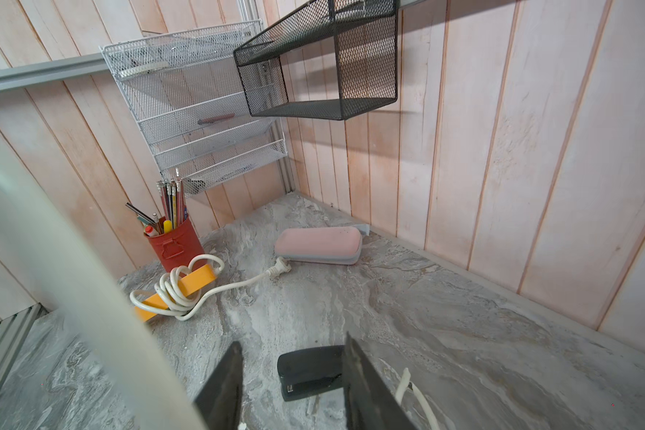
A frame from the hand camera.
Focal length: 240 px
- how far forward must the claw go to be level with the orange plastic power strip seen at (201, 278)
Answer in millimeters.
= 281
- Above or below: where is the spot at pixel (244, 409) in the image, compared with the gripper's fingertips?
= below
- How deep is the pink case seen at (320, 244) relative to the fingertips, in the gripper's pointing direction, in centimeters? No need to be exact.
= 34
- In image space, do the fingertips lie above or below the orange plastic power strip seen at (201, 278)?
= below
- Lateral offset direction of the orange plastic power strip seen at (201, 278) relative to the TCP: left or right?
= left
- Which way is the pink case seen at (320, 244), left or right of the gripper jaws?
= right
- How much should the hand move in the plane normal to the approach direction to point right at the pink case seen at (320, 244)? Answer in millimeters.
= right: 45; down: 171
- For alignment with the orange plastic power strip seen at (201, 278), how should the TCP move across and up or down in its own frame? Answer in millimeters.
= left: 172; down: 202
